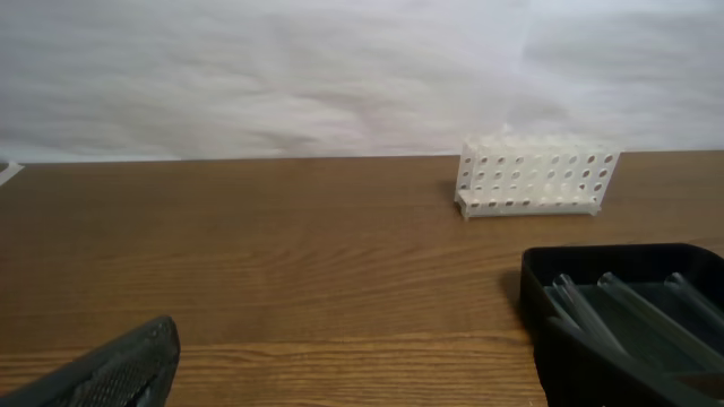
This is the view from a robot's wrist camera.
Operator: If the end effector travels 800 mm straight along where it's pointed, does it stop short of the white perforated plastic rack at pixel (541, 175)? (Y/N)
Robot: N.
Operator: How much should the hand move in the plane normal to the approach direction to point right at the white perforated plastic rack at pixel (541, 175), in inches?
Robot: right by 8.2 and down by 3.8
